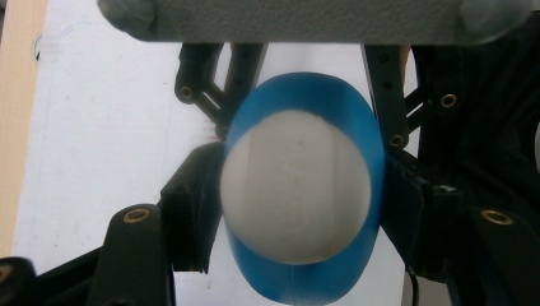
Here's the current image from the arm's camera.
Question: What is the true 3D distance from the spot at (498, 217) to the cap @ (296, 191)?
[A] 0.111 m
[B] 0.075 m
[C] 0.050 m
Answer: [C]

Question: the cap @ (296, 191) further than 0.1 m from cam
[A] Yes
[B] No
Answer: [B]

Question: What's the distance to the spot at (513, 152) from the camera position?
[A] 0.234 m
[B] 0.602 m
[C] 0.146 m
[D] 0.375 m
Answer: [D]

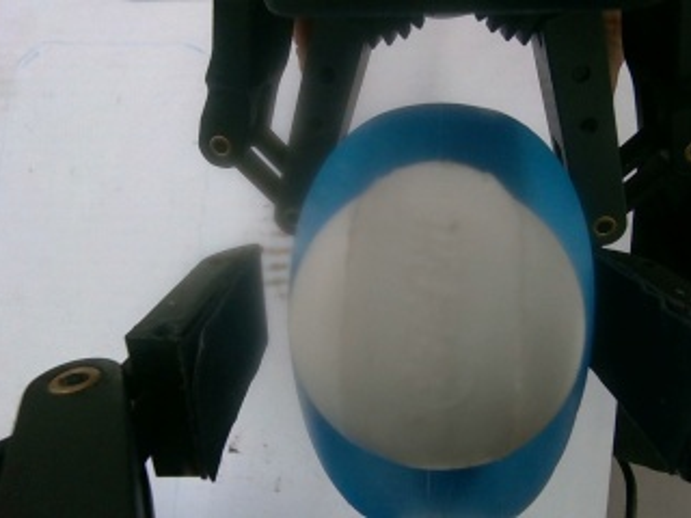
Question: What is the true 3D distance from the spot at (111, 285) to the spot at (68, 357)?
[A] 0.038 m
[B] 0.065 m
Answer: [B]

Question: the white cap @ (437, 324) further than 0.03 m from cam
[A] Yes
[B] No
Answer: [A]

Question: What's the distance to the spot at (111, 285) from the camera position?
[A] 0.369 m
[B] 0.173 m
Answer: [A]

